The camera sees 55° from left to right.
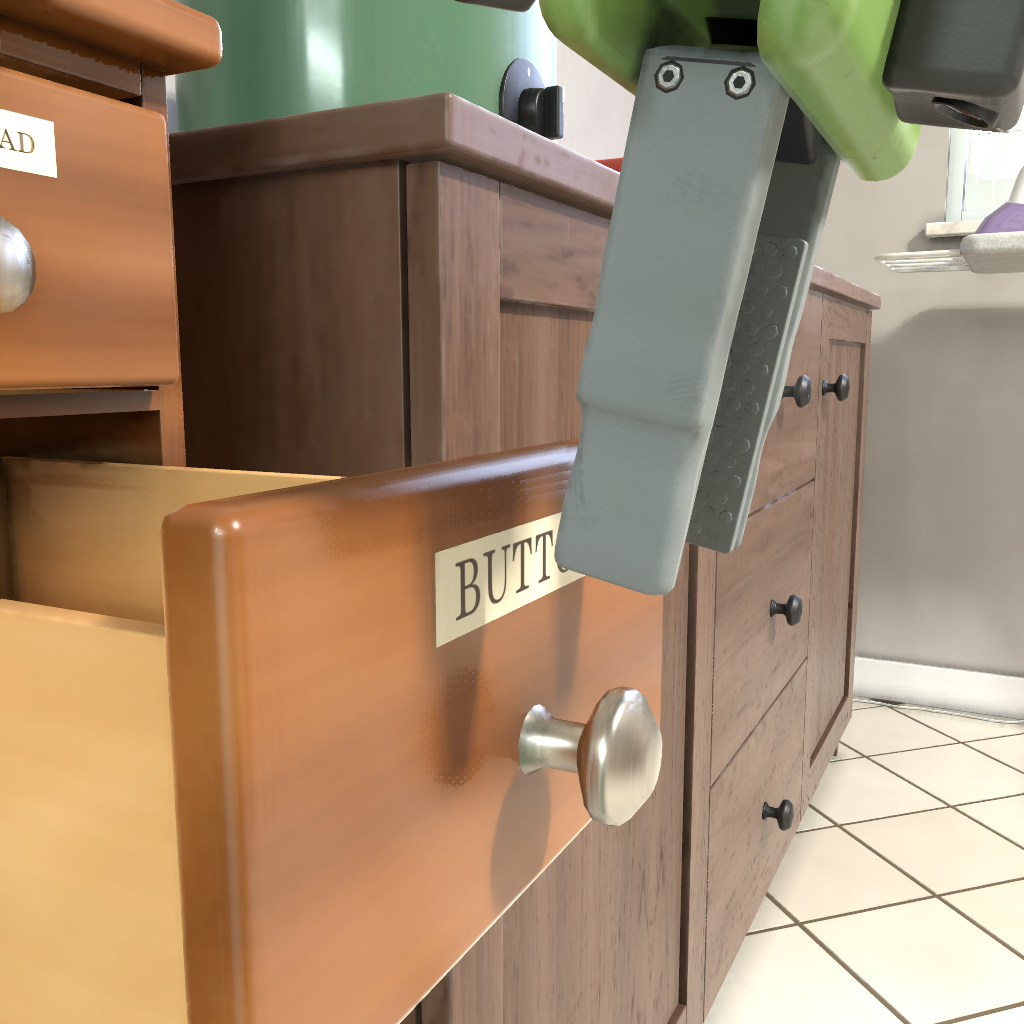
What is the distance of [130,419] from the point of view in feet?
1.33

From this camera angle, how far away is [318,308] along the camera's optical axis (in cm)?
45.7

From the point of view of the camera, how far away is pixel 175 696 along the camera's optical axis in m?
0.14

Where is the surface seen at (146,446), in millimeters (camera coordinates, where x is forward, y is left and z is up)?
(405, 151, 27)

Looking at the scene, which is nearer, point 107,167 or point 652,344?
point 652,344

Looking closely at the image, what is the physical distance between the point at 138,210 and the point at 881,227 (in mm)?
1835

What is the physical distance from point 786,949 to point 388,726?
116.1cm

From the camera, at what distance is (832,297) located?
129.0cm

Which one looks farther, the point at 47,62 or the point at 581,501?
the point at 47,62

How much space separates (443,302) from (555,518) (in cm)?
22.7

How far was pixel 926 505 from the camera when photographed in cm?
195.1

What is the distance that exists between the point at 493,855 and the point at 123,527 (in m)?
0.26

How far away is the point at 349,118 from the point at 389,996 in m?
0.36

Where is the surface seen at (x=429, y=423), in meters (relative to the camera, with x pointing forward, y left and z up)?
(0.440, 0.037, 0.040)

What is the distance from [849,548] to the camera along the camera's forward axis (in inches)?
64.19

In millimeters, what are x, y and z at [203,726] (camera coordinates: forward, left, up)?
(140, 44, -31)

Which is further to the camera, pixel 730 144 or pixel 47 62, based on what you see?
pixel 47 62

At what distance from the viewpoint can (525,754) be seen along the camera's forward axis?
21.9 centimetres

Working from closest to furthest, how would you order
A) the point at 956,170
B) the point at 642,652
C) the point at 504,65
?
the point at 642,652
the point at 504,65
the point at 956,170

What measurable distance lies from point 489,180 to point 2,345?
23.2cm

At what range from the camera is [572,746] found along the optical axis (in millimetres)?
215

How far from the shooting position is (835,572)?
1514 mm

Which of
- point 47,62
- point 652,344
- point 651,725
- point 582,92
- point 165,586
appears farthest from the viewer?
point 582,92
